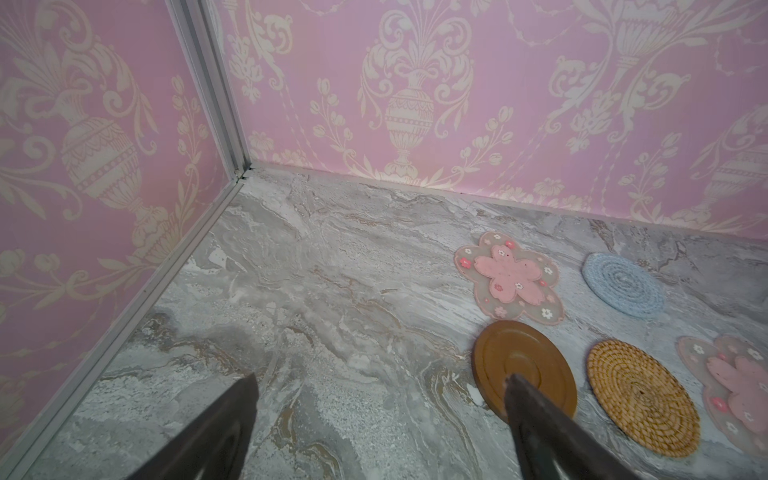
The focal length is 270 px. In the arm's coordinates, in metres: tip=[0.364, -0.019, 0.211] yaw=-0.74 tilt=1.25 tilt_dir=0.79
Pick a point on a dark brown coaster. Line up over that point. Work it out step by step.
Dark brown coaster: at (519, 353)
Where the gripper would land: (354, 469)
Error right in the picture: about 0.183 m
Error up in the picture: about 0.096 m
Picture right, in the arm's axes = (cos(yaw), sin(yaw)) = (cos(-0.74), sin(-0.74)) = (0.738, -0.674)
Picture up, in the arm's axes = (-sin(yaw), cos(yaw)) = (0.674, 0.738)
Move = error right * picture right + error up * picture up = 0.183 * (0.738, -0.674) + 0.096 * (0.674, 0.738) = (0.200, -0.052) m
Goal = tip + move = (0.364, -0.019) + (0.200, -0.052) = (0.564, -0.071) m
Distance to move = sqrt(0.200^2 + (-0.052)^2) = 0.207 m
Already lined up (within 0.02 m)? 0.207 >= 0.02, so no
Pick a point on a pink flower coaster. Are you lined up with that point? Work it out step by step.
Pink flower coaster: at (511, 283)
Where the gripper would land: (354, 469)
Error right in the picture: about 0.210 m
Error up in the picture: about 0.192 m
Picture right, in the arm's axes = (cos(yaw), sin(yaw)) = (cos(-0.74), sin(-0.74)) = (0.738, -0.674)
Picture up, in the arm's axes = (-sin(yaw), cos(yaw)) = (0.674, 0.738)
Move = error right * picture right + error up * picture up = 0.210 * (0.738, -0.674) + 0.192 * (0.674, 0.738) = (0.284, 0.000) m
Goal = tip + move = (0.364, -0.019) + (0.284, 0.000) = (0.648, -0.019) m
Distance to move = sqrt(0.284^2 + 0.000^2) = 0.284 m
Lined up (within 0.02 m)? 0.284 >= 0.02, so no
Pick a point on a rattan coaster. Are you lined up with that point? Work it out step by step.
Rattan coaster: at (643, 395)
Where the gripper would land: (354, 469)
Error right in the picture: about 0.313 m
Error up in the picture: about 0.057 m
Picture right, in the arm's axes = (cos(yaw), sin(yaw)) = (cos(-0.74), sin(-0.74)) = (0.738, -0.674)
Picture up, in the arm's axes = (-sin(yaw), cos(yaw)) = (0.674, 0.738)
Move = error right * picture right + error up * picture up = 0.313 * (0.738, -0.674) + 0.057 * (0.674, 0.738) = (0.269, -0.169) m
Goal = tip + move = (0.364, -0.019) + (0.269, -0.169) = (0.633, -0.188) m
Distance to move = sqrt(0.269^2 + (-0.169)^2) = 0.318 m
Lined up (within 0.02 m)? 0.318 >= 0.02, so no
